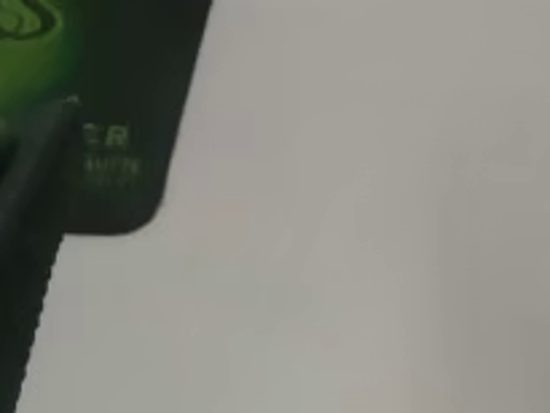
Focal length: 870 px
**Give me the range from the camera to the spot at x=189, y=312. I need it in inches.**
14.2 in.

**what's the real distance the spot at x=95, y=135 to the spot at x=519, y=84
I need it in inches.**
8.6 in.

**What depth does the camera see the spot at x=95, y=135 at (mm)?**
433 mm.

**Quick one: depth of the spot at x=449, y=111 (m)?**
0.435 m.

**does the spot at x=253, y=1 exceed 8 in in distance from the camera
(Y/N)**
Y.

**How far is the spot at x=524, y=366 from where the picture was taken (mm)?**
336 mm.

